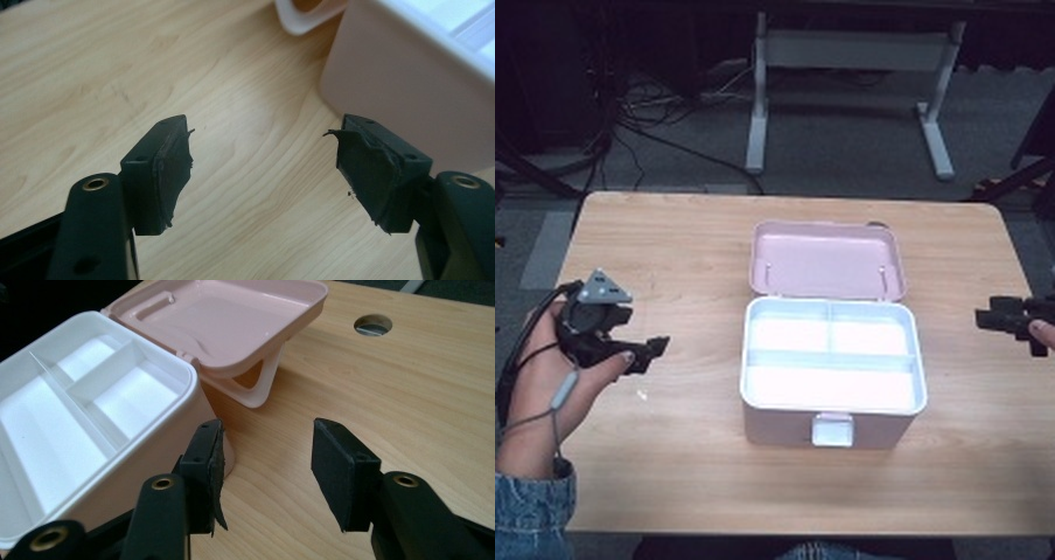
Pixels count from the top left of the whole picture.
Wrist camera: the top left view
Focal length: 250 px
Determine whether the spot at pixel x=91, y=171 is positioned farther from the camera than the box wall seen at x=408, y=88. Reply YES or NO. YES.
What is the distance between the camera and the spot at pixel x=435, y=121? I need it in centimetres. About 17.4 centimeters.
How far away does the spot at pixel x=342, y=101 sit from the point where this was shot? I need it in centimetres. About 24.5 centimeters.
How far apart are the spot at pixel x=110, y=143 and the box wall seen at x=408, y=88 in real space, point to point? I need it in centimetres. About 26.7 centimeters.
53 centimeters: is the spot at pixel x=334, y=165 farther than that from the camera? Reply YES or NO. NO.
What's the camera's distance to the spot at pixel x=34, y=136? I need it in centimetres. About 25.9 centimeters.
